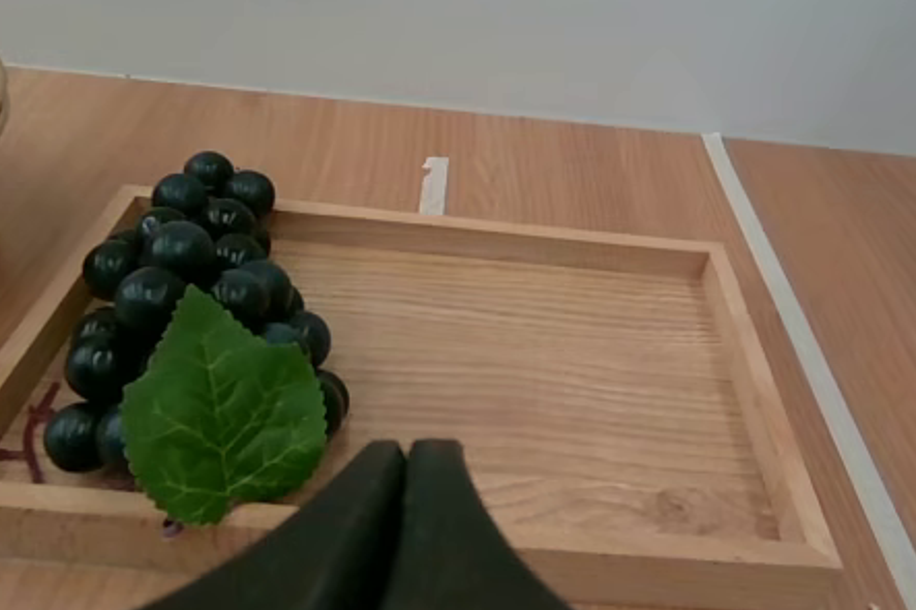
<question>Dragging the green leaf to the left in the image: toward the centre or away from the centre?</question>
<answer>Away from the centre.</answer>
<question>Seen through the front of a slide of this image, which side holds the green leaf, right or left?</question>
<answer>Left.</answer>
